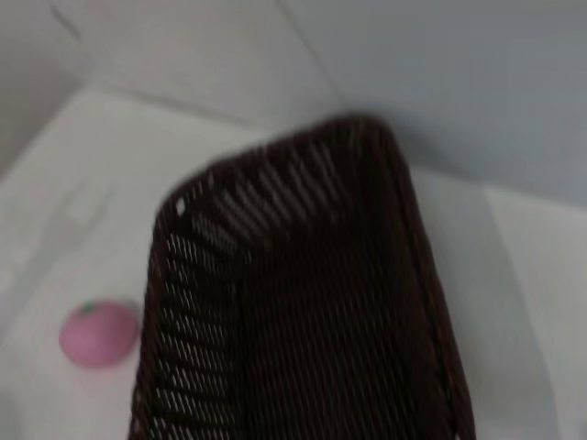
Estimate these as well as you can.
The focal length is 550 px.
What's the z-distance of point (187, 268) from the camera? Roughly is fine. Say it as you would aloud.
fifty centimetres

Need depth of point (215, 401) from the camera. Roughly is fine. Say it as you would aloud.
forty-six centimetres

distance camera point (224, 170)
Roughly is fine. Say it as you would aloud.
fifty centimetres

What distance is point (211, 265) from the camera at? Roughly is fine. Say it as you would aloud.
fifty-four centimetres

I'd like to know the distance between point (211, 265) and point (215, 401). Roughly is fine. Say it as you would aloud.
thirteen centimetres

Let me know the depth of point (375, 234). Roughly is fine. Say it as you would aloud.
fifty-one centimetres

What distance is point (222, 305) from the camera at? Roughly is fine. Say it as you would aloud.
fifty-two centimetres

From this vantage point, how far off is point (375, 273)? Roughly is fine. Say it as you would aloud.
forty-nine centimetres

